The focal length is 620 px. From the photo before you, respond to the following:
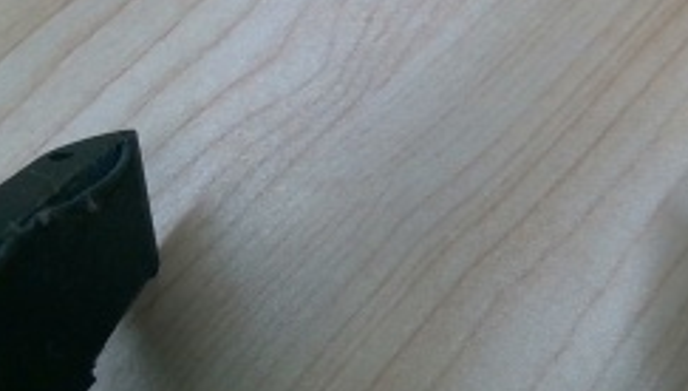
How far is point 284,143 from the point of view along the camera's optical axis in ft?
0.34

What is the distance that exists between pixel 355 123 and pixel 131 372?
2.02 inches

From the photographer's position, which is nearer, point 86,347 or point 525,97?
point 86,347

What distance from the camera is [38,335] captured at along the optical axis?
6.4cm

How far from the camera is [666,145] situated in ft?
0.32

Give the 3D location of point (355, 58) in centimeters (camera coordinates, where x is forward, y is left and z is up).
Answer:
(10.9, -0.2, 2.5)

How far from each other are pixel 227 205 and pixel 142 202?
0.02 m

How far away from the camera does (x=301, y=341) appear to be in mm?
93

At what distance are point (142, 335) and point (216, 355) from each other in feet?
0.04

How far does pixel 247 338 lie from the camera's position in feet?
0.31

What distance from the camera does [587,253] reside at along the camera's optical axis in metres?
0.09

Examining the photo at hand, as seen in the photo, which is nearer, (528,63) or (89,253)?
(89,253)

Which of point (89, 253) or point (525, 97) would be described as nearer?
point (89, 253)

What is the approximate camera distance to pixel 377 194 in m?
0.10

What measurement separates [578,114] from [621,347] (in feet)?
0.13

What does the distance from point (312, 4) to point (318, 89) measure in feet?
0.06

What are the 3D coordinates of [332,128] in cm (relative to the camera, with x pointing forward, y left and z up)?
(10.4, 0.2, 1.1)

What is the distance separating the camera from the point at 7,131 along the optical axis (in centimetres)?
10.8

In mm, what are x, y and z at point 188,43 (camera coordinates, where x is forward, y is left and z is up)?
(112, 28, 27)

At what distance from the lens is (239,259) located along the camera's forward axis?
98 millimetres
